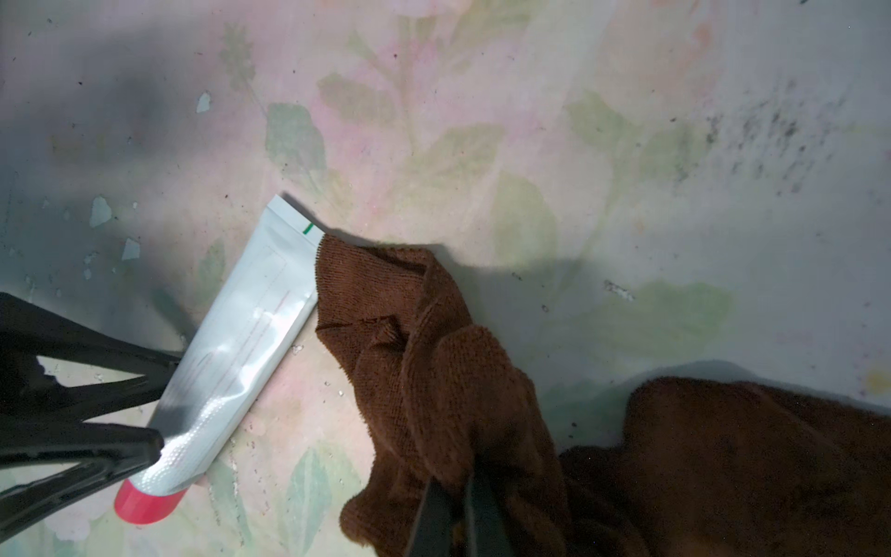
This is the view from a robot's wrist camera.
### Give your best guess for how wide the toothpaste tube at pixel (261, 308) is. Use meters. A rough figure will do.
Roughly 0.04 m.

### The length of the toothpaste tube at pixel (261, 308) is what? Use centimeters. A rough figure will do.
Roughly 17 cm.

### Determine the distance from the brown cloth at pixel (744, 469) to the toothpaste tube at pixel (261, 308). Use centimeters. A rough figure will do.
Roughly 20 cm.

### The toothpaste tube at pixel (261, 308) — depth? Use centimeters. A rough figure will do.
Roughly 16 cm.

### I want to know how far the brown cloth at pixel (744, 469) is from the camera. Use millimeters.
Roughly 101 mm.

